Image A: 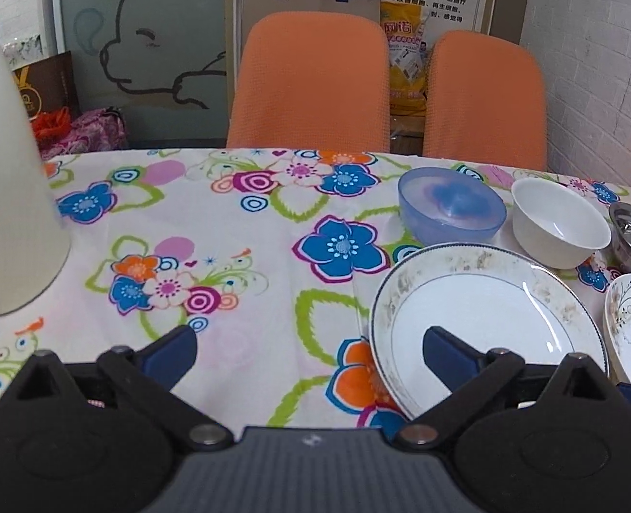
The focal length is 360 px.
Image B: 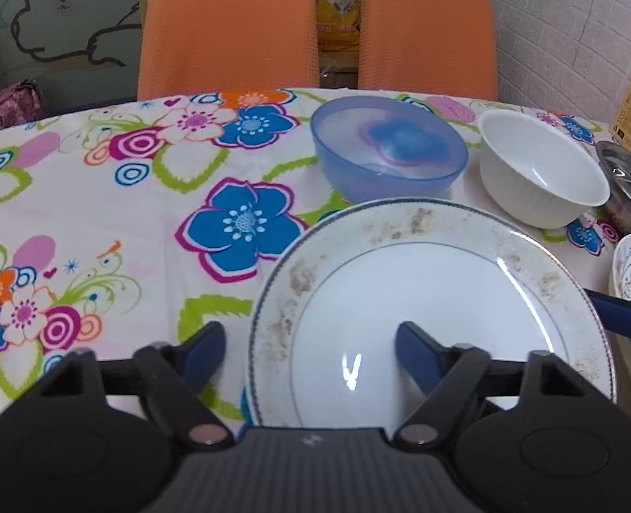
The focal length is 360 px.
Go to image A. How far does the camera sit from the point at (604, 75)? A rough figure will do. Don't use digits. sixty-four centimetres
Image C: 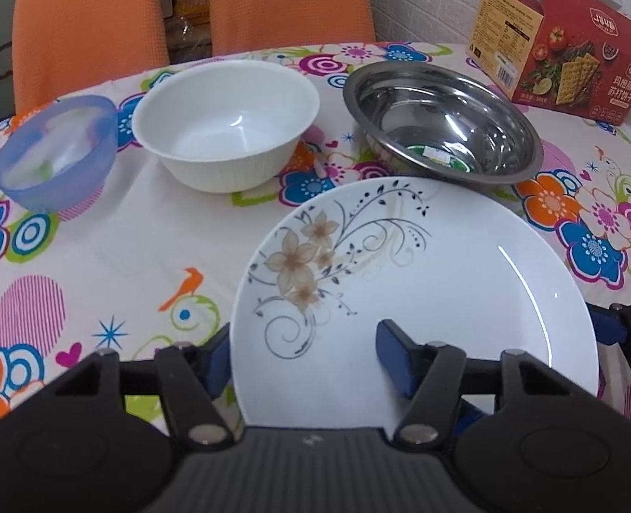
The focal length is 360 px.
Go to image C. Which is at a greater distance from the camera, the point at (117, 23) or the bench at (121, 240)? the point at (117, 23)
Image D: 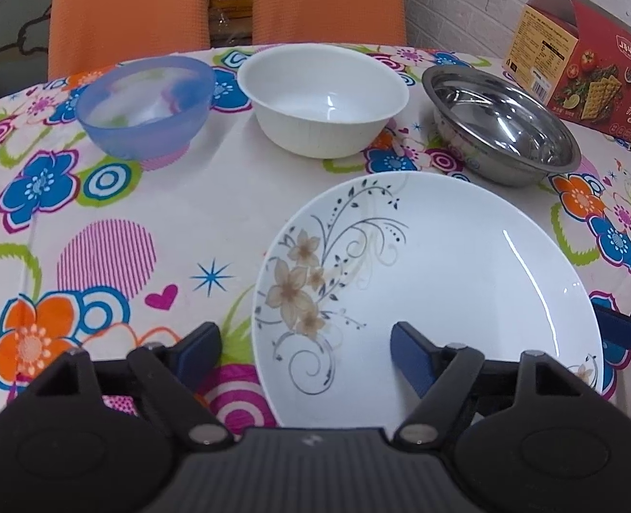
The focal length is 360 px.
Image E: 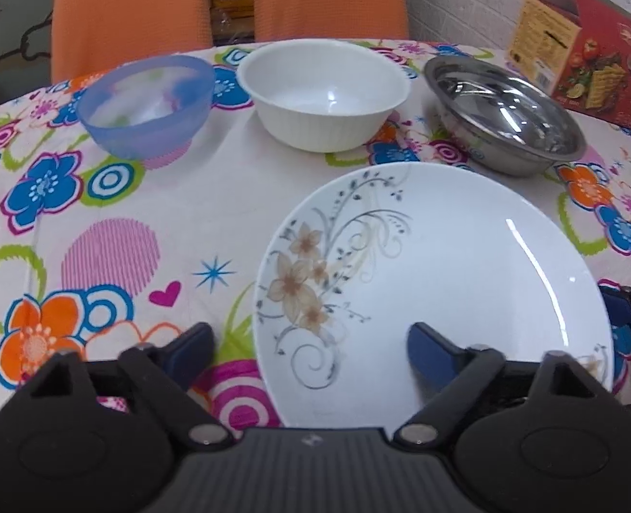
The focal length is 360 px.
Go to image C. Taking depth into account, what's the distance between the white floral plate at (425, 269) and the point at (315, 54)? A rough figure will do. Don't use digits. twenty-eight centimetres
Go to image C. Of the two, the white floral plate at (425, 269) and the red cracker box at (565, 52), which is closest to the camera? the white floral plate
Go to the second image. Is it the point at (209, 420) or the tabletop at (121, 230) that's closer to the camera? the point at (209, 420)
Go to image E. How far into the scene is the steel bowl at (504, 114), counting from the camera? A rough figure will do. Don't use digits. twenty-six centimetres
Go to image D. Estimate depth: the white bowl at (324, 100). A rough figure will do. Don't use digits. twenty-seven centimetres
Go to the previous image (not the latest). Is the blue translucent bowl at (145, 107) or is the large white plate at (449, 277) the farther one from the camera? the blue translucent bowl
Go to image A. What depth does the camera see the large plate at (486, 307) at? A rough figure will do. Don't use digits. twenty-five centimetres
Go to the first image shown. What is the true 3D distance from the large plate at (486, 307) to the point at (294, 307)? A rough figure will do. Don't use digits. fifteen centimetres
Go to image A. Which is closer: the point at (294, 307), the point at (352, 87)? the point at (294, 307)
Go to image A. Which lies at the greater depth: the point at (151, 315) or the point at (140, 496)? the point at (151, 315)
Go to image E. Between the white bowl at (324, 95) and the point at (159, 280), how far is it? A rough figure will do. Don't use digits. nineteen centimetres
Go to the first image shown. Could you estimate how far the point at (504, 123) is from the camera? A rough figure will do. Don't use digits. eighty centimetres
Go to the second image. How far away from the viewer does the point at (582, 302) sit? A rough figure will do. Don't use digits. fifteen centimetres
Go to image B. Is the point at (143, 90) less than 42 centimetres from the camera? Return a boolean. false
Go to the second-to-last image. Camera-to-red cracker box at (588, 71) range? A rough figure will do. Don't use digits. twenty-nine centimetres
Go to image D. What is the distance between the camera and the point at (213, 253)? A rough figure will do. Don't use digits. nineteen centimetres
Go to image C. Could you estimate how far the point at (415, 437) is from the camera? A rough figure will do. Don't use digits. six centimetres
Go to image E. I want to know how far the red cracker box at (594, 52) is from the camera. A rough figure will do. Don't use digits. twenty-seven centimetres
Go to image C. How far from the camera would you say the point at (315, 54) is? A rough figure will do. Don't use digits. thirty-four centimetres
